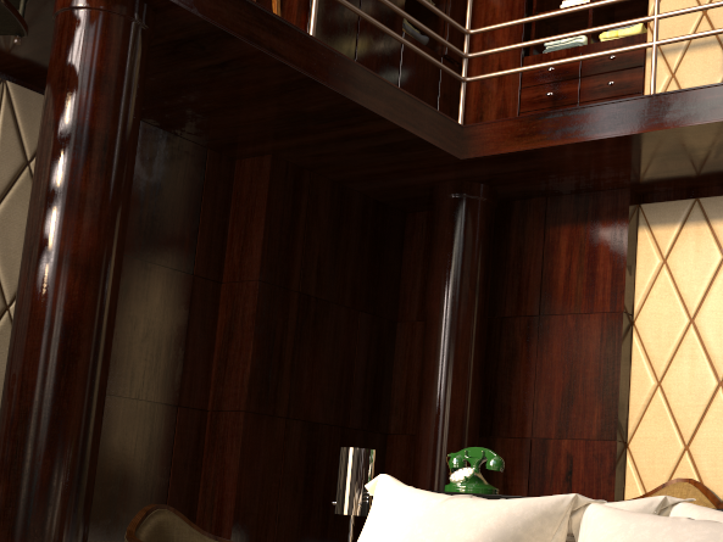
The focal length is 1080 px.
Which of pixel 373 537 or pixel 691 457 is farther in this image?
pixel 691 457

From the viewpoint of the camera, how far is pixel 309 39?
424 cm

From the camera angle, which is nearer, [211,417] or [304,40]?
[304,40]

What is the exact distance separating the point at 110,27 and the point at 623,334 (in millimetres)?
2657

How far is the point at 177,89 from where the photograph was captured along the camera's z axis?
14.8ft

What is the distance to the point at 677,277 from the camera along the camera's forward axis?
4961 millimetres

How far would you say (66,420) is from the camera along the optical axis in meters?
3.41

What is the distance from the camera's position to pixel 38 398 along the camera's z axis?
340cm

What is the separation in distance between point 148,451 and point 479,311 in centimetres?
167

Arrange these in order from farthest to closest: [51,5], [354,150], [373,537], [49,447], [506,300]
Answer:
[506,300] > [354,150] > [51,5] > [49,447] > [373,537]

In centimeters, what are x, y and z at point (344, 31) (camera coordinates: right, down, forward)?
(-8, -116, 537)

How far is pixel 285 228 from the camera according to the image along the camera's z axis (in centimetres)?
523

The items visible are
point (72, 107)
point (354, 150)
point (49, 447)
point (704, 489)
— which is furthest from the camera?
point (354, 150)

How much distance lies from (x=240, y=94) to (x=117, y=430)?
1.52 m

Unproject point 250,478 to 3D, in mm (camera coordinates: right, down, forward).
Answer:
(-503, 944, 4940)

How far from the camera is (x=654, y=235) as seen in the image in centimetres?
510

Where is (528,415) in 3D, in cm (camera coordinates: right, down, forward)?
(81, 71, 521)

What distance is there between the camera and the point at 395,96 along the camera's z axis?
4639 millimetres

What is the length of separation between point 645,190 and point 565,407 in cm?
112

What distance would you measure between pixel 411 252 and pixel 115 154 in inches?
99.6

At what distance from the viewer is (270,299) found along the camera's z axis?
16.8ft

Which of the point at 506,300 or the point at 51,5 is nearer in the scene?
the point at 51,5

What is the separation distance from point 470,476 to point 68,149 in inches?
65.9
